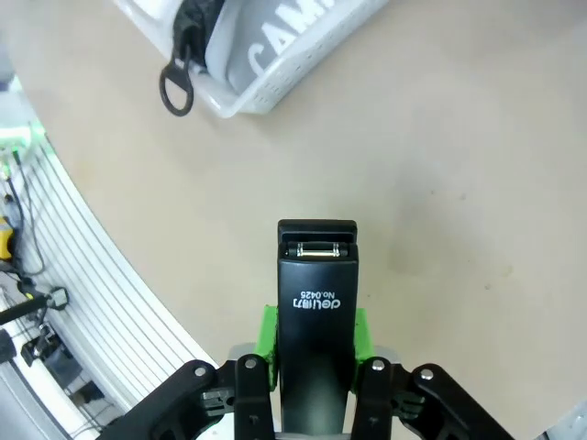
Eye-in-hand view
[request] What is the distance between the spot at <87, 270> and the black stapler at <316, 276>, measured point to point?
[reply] 69.1 cm
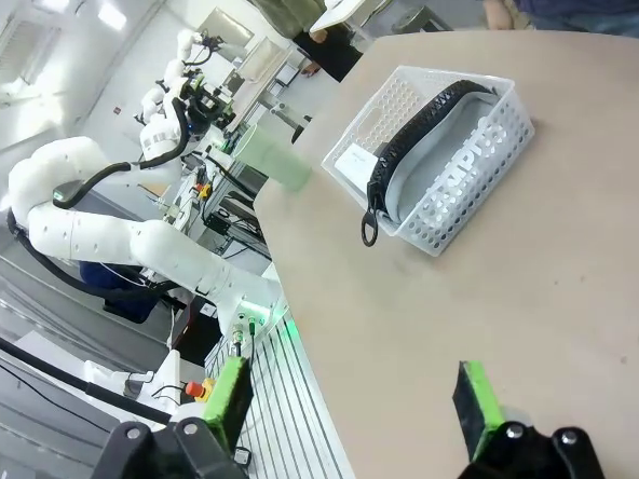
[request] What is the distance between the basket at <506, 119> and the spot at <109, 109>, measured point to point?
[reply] 463.5 cm
